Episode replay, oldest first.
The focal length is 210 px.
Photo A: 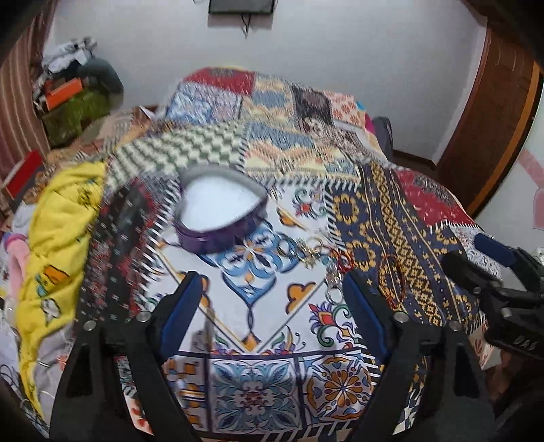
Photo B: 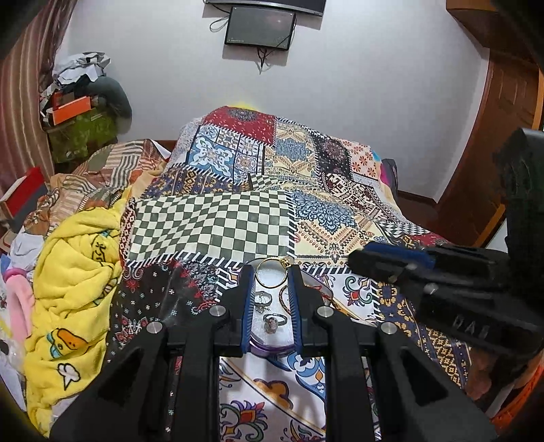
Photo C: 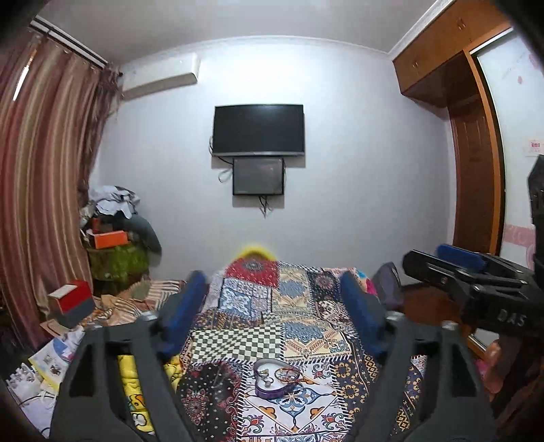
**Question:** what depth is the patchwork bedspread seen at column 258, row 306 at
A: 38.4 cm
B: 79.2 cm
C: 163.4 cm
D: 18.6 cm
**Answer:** B

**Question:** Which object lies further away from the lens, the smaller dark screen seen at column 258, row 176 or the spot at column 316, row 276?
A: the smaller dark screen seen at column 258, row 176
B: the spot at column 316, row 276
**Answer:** A

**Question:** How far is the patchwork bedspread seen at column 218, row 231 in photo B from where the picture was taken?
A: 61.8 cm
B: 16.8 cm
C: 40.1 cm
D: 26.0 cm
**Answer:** D

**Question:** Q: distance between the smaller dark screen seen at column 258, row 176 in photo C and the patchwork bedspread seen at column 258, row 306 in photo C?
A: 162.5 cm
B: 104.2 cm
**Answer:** B

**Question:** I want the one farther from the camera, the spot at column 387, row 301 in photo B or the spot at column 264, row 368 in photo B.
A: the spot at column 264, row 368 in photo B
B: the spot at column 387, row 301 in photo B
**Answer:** B

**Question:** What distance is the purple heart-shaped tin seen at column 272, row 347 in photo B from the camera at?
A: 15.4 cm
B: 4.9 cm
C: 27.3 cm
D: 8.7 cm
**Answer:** A

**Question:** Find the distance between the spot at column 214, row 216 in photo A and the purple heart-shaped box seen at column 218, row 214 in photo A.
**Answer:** 0.4 cm

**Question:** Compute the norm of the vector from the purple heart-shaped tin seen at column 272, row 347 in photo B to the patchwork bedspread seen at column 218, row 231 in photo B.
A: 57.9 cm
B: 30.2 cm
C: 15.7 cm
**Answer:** C

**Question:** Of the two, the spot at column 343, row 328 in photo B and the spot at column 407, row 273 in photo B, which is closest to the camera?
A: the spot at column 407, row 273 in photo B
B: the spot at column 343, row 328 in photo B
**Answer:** B

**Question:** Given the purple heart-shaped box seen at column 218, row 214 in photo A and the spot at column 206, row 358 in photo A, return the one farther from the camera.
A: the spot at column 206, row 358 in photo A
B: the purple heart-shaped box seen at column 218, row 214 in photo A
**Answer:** B

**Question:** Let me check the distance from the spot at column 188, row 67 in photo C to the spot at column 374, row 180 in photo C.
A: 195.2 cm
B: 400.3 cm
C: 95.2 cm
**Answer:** A

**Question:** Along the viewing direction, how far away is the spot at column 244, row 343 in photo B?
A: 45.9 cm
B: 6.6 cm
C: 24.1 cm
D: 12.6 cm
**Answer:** B

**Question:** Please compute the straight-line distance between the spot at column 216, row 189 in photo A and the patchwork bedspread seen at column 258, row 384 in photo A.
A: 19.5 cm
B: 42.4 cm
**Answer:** A

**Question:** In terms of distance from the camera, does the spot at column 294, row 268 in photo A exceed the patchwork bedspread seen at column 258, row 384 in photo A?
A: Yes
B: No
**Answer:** A

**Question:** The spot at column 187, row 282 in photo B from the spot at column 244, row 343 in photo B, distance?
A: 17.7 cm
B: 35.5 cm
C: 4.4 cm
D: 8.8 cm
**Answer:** A

